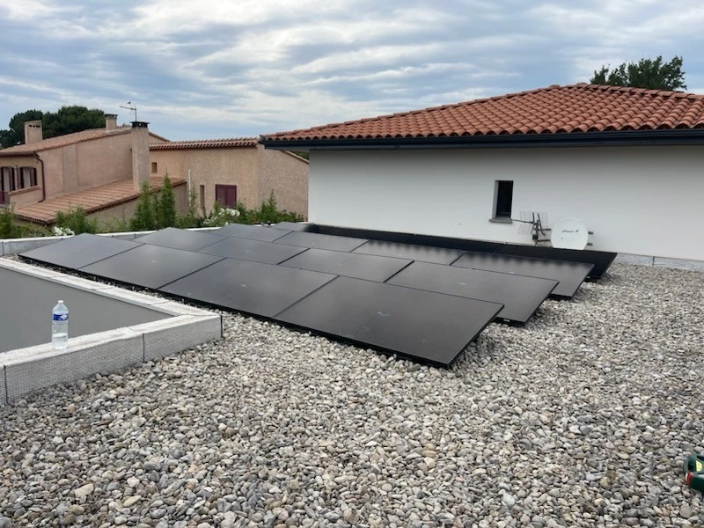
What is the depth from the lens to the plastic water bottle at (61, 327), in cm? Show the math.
Edges: (60, 299), (59, 349)
Actual size across the view ≈ 37.7 cm
Apparent size = √((60 − 59)² + (349 − 299)²) = 50 px
Focal length ≈ 530 px
Distance = focal length × actual size / apparent size = 530 × 37.7 / 50 = 399.6 cm
